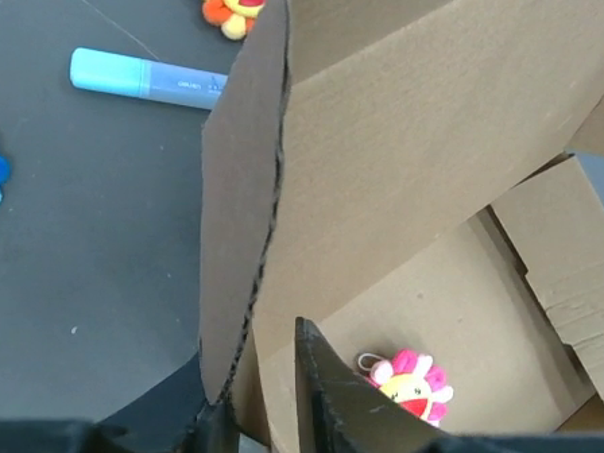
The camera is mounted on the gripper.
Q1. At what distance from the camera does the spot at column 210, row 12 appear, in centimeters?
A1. ~34.4 cm.

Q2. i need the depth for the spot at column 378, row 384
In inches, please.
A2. ~12.9 in.

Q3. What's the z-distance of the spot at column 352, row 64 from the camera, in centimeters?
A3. ~12.0 cm.

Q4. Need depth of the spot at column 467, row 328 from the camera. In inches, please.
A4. ~14.9 in.

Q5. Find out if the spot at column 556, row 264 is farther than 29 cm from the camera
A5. Yes.

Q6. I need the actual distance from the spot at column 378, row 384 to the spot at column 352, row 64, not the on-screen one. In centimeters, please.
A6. ~24.9 cm.

